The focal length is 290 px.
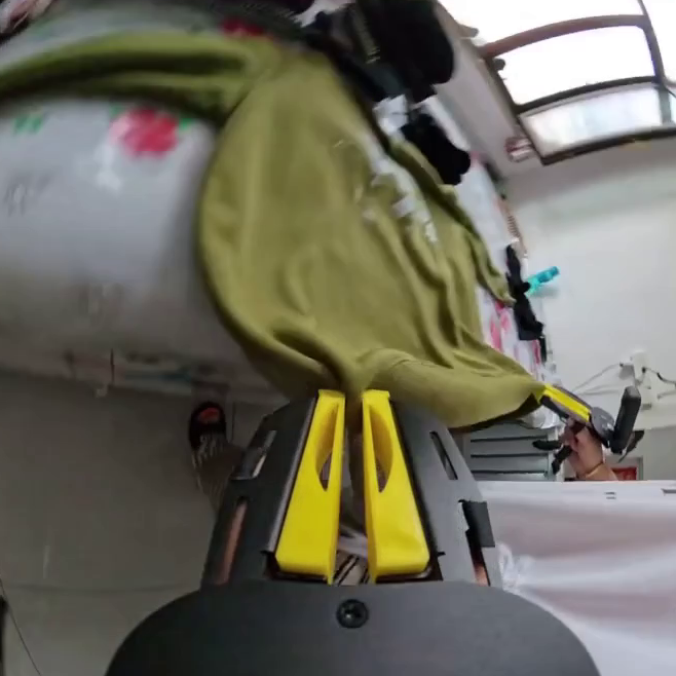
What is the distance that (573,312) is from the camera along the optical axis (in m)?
1.424

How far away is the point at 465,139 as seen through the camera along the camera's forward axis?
155.6 cm

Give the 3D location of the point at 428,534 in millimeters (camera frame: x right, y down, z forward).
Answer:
(22, 48, 58)

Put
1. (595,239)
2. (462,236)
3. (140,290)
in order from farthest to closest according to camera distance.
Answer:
(595,239)
(462,236)
(140,290)

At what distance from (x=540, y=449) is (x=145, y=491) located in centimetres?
180.2

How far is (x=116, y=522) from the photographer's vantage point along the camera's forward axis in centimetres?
54.7

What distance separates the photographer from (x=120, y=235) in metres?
0.170

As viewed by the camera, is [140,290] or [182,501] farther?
[182,501]

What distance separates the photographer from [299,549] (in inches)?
2.20

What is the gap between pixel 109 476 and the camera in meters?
0.586

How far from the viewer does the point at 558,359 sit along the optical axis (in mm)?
1432

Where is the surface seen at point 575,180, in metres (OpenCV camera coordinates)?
(1.623, -1.210, 1.471)

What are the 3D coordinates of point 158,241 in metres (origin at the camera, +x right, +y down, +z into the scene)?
(-0.133, -0.076, 0.190)

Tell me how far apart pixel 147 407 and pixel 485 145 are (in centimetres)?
239.5

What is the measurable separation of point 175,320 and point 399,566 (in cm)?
21.5

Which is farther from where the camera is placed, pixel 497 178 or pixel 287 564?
pixel 497 178

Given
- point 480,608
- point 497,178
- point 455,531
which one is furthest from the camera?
point 497,178

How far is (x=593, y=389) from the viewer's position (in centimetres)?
123.0

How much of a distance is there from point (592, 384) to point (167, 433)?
202.1 centimetres

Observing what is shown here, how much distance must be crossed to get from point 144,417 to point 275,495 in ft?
2.758

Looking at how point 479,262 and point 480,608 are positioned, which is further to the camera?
point 479,262

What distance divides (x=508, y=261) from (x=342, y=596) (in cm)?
150.1

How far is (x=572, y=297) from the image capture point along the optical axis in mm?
1446
